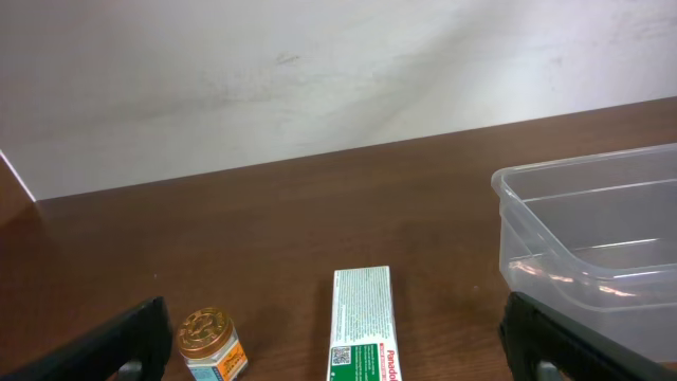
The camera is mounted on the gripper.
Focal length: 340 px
Question: Estimate how far from the lens the spot at x=507, y=87 is.
Options: 29.6 centimetres | 59.5 centimetres
Answer: 59.5 centimetres

Question: Depth-wise, the spot at x=44, y=32 or the spot at x=583, y=167: which comes first?
Options: the spot at x=44, y=32 | the spot at x=583, y=167
Answer: the spot at x=583, y=167

Question: Tell me the distance between the camera and the spot at x=109, y=215.
Options: 30.8 centimetres | 54.3 centimetres
Answer: 54.3 centimetres

Question: Can you tell me whether the spot at x=567, y=116 or the spot at x=471, y=319 is closer to the camera?
Options: the spot at x=567, y=116 | the spot at x=471, y=319
Answer: the spot at x=471, y=319

